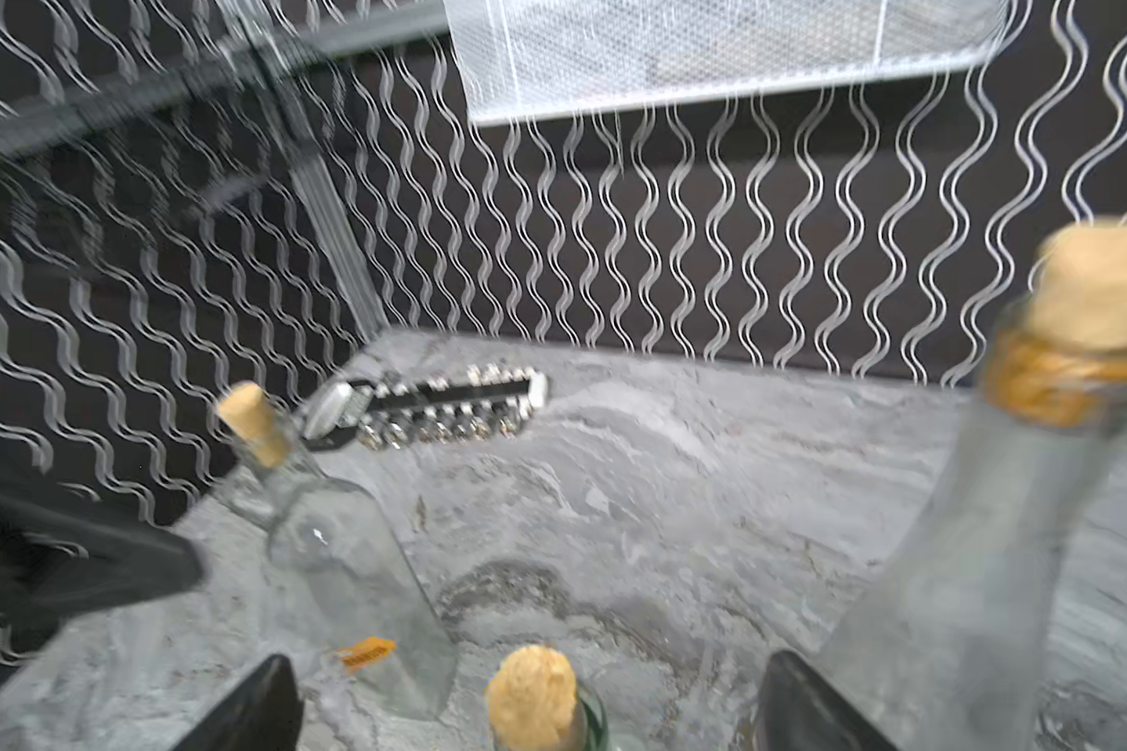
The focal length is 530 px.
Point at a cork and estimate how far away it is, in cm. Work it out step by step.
Location: (1118, 270)
Endpoints: (1118, 222), (1122, 349)
Size in the image = sqrt((1122 - 1118)^2 + (349 - 222)^2) = 127 px
Actual size: about 2.4 cm
Depth = focal length * actual size / size in the image = 530 * 2.4 / 127 = 10.0 cm
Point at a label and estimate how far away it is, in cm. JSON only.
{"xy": [372, 648], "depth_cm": 33.3}
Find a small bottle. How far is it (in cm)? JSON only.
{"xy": [351, 600], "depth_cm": 30.9}
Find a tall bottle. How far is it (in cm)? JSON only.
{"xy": [930, 655], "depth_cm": 17.0}
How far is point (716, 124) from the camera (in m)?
0.537
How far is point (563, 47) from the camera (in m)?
0.431
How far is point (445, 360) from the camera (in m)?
0.775
